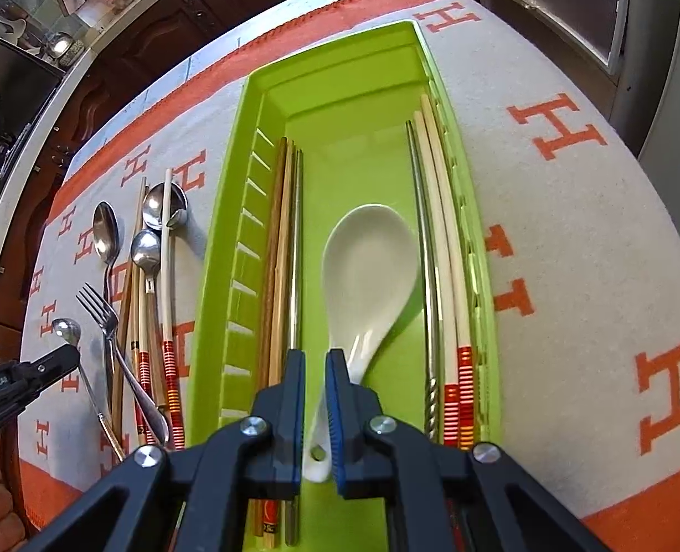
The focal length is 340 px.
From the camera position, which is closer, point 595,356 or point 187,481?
point 187,481

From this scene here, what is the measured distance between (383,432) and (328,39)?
0.31 meters

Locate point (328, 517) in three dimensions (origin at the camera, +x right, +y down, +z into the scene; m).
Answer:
(-0.003, 0.111, 0.127)

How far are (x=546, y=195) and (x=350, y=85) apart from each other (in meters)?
0.14

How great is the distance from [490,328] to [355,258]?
7.6cm

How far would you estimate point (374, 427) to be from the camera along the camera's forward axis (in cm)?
7.9

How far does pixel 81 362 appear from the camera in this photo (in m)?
0.24

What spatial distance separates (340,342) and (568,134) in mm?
168

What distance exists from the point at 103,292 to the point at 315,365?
0.740 ft

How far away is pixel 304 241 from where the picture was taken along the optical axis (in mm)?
183

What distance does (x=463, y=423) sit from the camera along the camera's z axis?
4.70 inches

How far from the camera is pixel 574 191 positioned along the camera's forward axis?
137mm

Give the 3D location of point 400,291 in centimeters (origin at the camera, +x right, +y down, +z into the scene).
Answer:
(2.6, 0.7, 14.7)

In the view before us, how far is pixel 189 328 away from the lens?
7.79 inches

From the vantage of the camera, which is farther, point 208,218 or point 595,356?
point 208,218

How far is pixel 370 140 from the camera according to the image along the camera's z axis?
0.631 feet

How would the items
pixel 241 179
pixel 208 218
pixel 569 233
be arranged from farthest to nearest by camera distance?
pixel 208 218
pixel 241 179
pixel 569 233

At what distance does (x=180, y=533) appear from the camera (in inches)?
1.69

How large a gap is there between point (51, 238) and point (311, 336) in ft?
1.56

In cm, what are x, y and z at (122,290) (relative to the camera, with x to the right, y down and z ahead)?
(-18.2, 1.3, 24.2)

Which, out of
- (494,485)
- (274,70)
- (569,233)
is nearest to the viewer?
(494,485)

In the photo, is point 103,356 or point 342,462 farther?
point 103,356

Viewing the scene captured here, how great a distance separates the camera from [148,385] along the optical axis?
7.60 inches
